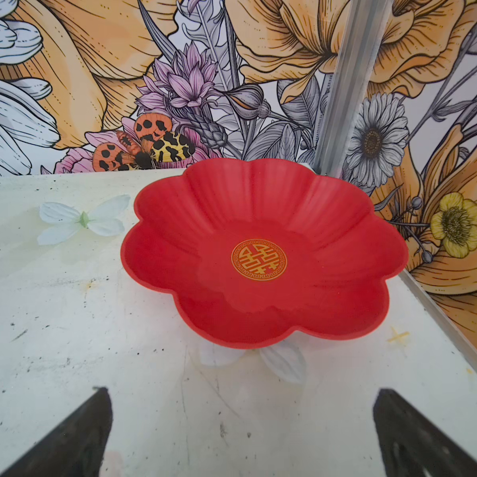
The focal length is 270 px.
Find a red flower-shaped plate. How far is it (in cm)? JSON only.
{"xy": [268, 247], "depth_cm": 30.0}
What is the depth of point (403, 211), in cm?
35.6
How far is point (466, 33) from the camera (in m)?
0.261
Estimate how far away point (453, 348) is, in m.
0.228
